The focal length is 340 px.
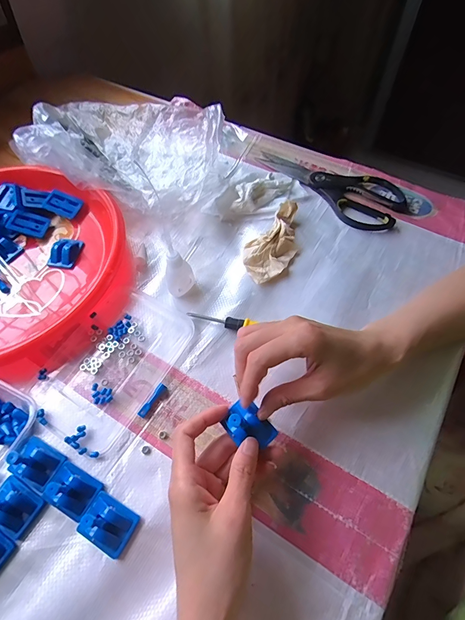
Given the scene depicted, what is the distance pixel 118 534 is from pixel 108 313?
221mm

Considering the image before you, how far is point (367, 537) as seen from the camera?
279 millimetres

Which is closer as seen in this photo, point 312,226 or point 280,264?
point 280,264

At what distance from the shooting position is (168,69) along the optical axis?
100.7cm

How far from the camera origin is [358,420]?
12.96 inches

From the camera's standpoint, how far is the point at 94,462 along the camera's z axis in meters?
0.318

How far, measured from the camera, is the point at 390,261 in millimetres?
421

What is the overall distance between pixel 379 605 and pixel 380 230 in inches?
15.32

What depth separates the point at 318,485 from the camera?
0.299 m

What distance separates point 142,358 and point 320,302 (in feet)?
0.688

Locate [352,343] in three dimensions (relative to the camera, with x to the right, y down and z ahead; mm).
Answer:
(99, 28, 280)

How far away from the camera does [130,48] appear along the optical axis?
0.961m

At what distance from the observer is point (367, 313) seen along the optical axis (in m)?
0.387

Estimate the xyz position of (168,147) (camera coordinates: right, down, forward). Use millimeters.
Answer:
(-86, -221, 459)

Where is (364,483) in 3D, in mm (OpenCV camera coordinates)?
(116, 152, 298)

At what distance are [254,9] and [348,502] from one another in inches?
50.15

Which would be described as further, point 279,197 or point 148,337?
point 279,197

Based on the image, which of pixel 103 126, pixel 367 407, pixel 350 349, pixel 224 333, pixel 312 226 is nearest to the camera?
pixel 350 349

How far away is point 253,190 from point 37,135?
0.263 metres

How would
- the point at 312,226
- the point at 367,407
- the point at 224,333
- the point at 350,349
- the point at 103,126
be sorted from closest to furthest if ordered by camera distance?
the point at 350,349
the point at 367,407
the point at 224,333
the point at 312,226
the point at 103,126

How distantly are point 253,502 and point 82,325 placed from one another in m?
0.259

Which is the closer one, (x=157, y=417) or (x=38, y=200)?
(x=157, y=417)

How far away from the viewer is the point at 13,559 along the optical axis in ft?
0.924
